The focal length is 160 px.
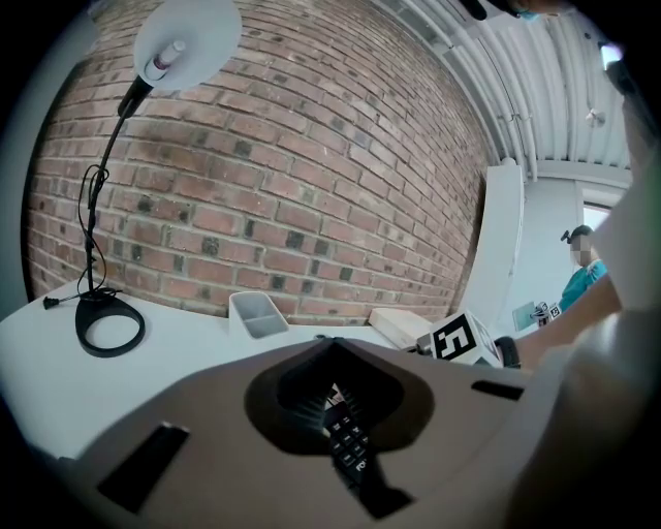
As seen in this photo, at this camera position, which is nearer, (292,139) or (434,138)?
(292,139)

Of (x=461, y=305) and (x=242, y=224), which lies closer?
(x=242, y=224)

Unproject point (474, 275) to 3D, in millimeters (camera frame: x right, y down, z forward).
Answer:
(933, 89, 797)

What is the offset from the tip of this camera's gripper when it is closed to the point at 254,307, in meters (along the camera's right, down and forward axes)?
(-0.189, 0.055, 0.227)

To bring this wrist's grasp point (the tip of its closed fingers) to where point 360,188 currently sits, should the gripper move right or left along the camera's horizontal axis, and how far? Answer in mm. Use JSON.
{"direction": "right", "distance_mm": 80}

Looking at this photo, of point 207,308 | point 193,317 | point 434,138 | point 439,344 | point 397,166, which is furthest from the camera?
point 434,138

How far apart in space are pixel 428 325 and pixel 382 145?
0.66 meters

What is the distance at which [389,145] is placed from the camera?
438 mm

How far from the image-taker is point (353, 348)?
86 millimetres

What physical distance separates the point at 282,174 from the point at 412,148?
51.1 cm

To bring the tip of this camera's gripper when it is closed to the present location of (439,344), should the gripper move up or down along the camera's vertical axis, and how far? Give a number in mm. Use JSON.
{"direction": "down", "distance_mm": 50}

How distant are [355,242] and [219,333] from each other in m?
0.42

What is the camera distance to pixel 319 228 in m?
0.41

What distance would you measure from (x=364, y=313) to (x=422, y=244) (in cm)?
38.9

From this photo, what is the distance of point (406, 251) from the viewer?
22.59 inches

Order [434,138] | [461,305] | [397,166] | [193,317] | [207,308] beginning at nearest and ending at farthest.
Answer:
[193,317], [207,308], [397,166], [434,138], [461,305]

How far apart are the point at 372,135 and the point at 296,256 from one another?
0.44 m

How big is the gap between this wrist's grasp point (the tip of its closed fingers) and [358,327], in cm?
45.2

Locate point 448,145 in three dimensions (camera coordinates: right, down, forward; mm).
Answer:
(620, -616, 585)

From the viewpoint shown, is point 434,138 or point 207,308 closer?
point 207,308

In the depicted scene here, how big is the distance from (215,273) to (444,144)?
1.08 meters

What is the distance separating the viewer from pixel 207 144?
9.46 inches

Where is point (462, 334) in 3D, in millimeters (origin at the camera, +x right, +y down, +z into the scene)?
(151, 84, 138)

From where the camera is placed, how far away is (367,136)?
15.66 inches

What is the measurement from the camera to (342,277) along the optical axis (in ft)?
1.55

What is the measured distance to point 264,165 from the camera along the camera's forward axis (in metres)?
0.31

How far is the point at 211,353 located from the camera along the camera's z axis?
0.701 feet
